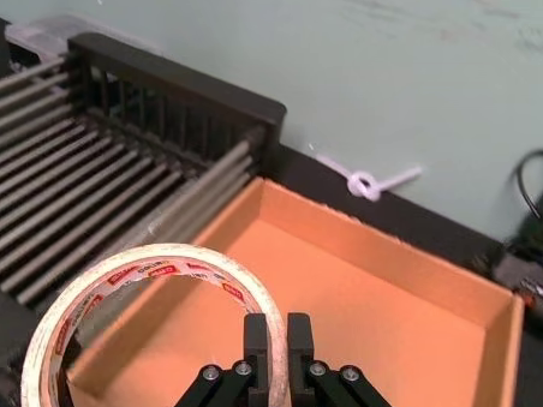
Of point 435,300 and point 511,364, which sits deeper in the scene?
point 435,300
How far does the camera sit from point 66,383? In centimetres, please.
23.3 cm
Of the two, the white tape at 151,335 and point 430,238, which one is farther back?
point 430,238
Distance of point 168,185 from camera < 70 cm? Yes or no?
yes
I need to know if point 267,205 is closer than 60 cm to the camera. Yes or no?
yes
Is point 440,7 out past 80 cm from the camera? Yes or no?
no
